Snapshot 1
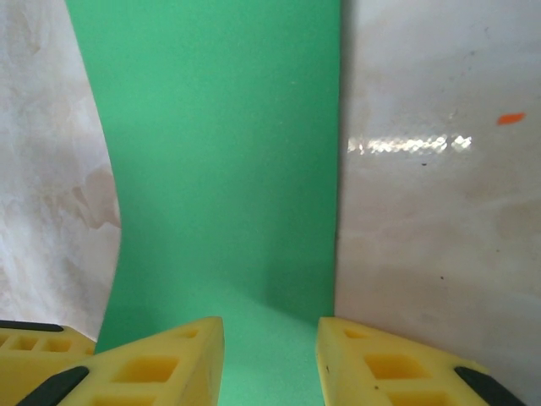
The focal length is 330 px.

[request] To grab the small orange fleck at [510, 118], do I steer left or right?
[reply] Right
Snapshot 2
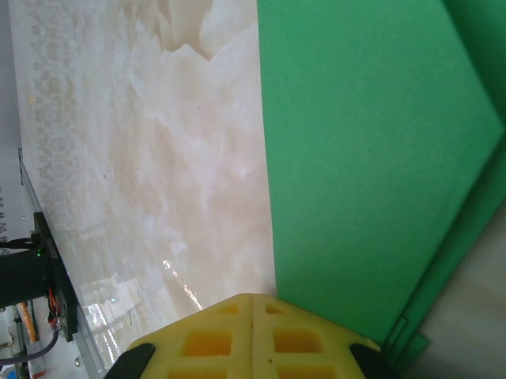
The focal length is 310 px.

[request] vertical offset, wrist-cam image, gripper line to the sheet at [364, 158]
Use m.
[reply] Up: 0.051 m
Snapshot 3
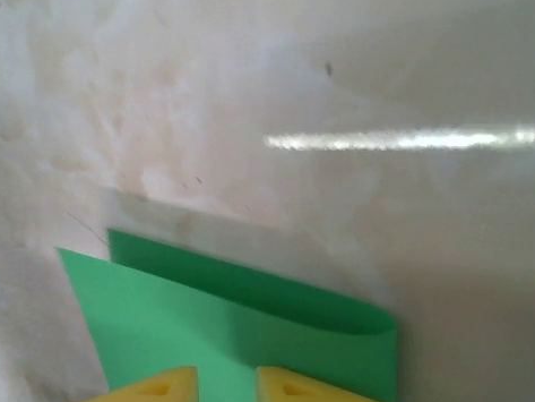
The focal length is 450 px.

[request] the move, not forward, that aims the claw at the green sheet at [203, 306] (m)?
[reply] Left: 0.006 m, then up: 0.002 m
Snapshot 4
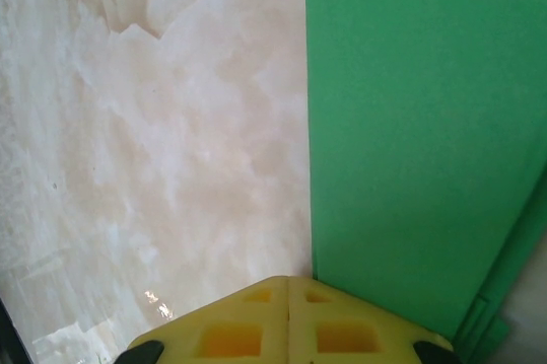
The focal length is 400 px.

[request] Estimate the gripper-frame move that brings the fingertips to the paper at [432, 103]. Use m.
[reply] Right: 0.022 m, then up: 0.051 m, then back: 0.009 m
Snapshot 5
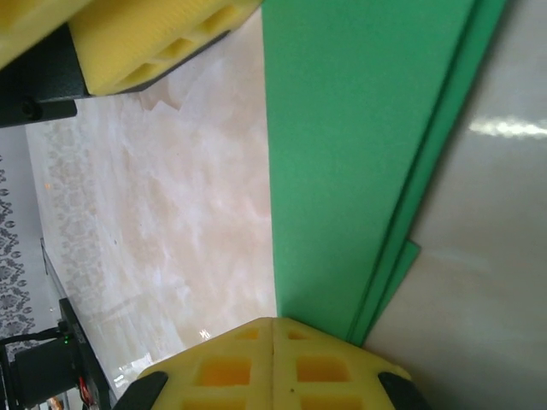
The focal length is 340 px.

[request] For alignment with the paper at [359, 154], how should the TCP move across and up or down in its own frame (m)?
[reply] Right: 0.016 m, then up: 0.054 m
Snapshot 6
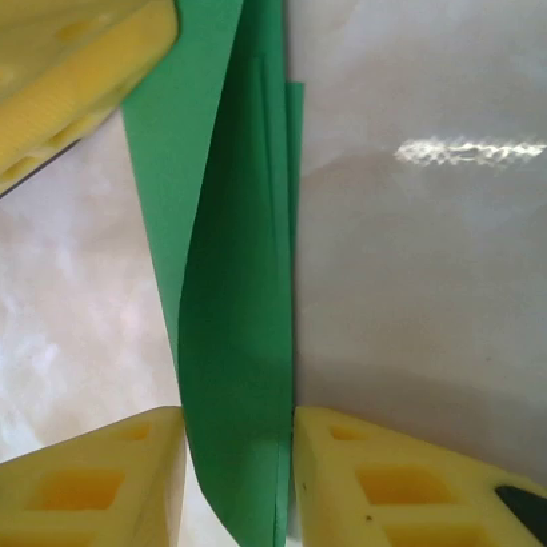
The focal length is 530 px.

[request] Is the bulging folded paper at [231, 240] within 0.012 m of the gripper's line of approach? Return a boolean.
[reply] False
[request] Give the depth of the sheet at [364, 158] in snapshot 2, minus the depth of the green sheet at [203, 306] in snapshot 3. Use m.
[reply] -0.052 m
